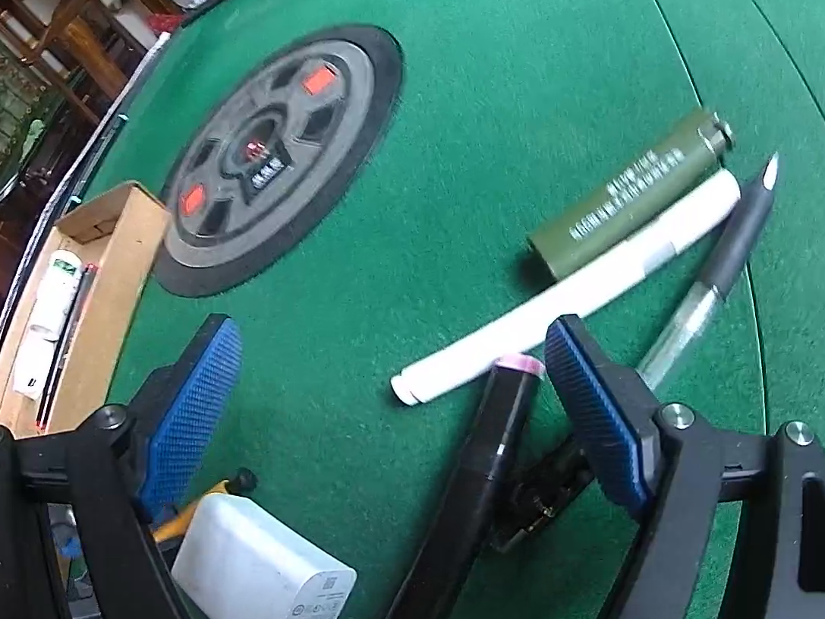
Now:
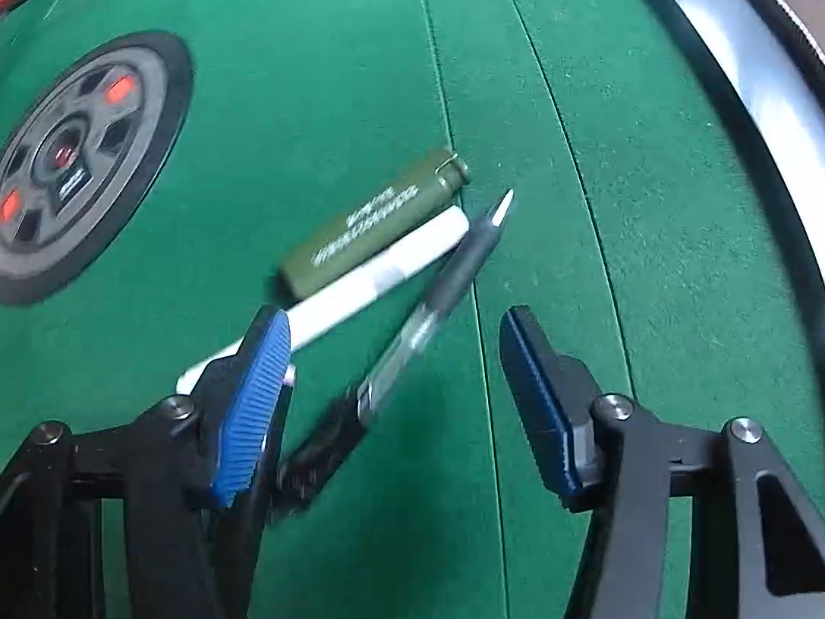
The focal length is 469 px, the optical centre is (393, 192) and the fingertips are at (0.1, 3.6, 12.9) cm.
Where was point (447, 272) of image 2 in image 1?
[723, 243]
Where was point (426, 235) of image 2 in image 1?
[696, 203]
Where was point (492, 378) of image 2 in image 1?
[769, 365]
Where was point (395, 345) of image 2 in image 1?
[669, 329]
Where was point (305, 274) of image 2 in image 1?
[562, 250]
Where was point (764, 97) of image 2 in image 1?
out of view
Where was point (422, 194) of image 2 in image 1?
[688, 158]
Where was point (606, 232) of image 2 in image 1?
out of view
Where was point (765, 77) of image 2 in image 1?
out of view
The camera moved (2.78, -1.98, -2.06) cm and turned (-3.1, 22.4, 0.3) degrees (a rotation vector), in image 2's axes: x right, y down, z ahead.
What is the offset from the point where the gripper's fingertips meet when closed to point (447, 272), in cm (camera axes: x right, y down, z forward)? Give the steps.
Match in image 1: (723, 243)
Lens distortion: too large to triangulate
Depth by eye ≈ 16.0 cm
Right of the camera = (x − centre x) × depth / focal length = (447 − 393) × 16.0 / 469 = 1.8 cm
Down from the camera = (y − centre y) × depth / focal length = (272 − 192) × 16.0 / 469 = 2.7 cm
Offset = (right, down, depth) − fingertips = (1.8, 2.7, 16.0) − (0.1, 3.6, 12.9) = (1.7, -0.9, 3.1) cm
If I closed now, would that point be between the fingertips? no
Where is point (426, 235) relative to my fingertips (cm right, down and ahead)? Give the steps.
Match in image 1: (696, 203)
Lens distortion: noticeable, but triangulation still works here
Without the rotation = (696, 203) rotated by (3.1, -22.4, -0.3) degrees = (480, 177)
Disparity in y = 177 − 235 = -58 px
Pixels from centre = 177 − 192 = -15 px
Depth = (focal length × move down − pixels from centre × move ahead) / disparity = (469 × (-1.98) − (-15) × (-2.06)) / (-58) = (-928.62 − 30.9) / (-58) = -959.52 / (-58) = 16.5 cm
Right of the camera = (x − centre x) × depth / focal length = (426 − 393) × 16.5 / 469 = 1.2 cm
Down from the camera = (y − centre y) × depth / focal length = (235 − 192) × 16.5 / 469 = 1.5 cm
Offset = (right, down, depth) − fingertips = (1.2, 1.5, 16.5) − (0.1, 3.6, 12.9) = (1.1, -2.1, 3.6) cm
If I closed now, would that point be between the fingertips? no
